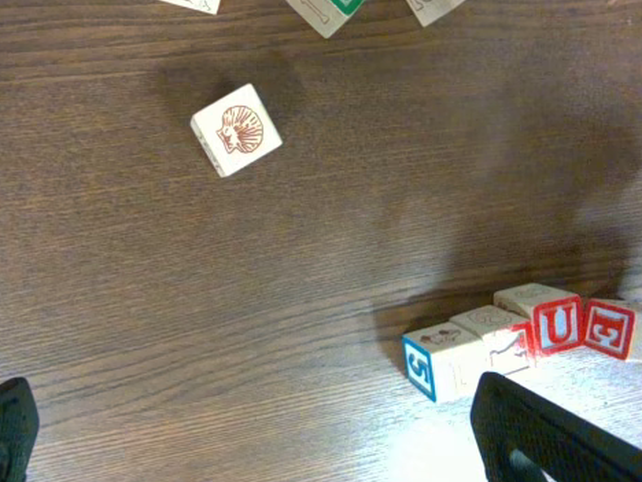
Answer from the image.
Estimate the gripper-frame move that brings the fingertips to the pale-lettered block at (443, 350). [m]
0.095 to the right / 0.077 down / 0.109 forward
